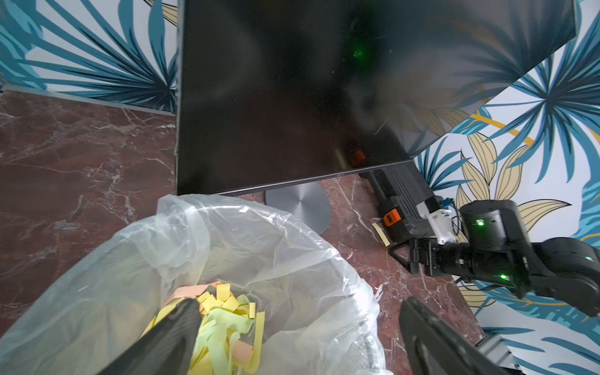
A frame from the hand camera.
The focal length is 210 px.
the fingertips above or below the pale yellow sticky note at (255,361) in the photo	above
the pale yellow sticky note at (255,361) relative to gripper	left by 0.06 m; down by 0.23 m; forward by 0.09 m
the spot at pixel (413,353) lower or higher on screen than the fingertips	lower
